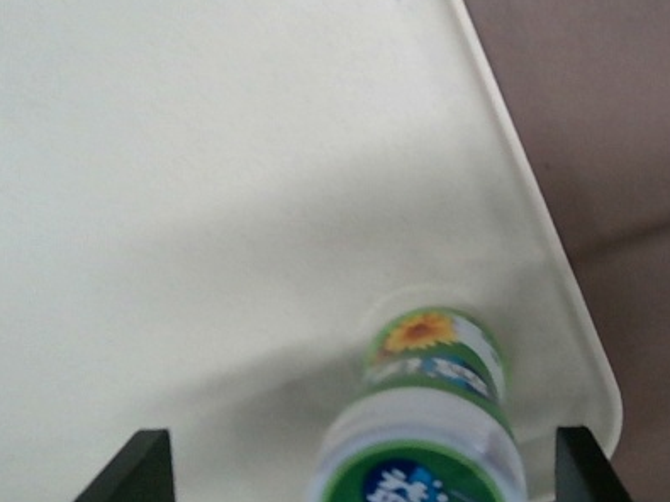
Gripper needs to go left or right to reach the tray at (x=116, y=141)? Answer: It's left for the tray at (x=116, y=141).
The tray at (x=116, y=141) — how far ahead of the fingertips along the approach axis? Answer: The tray at (x=116, y=141): 8.4 cm.
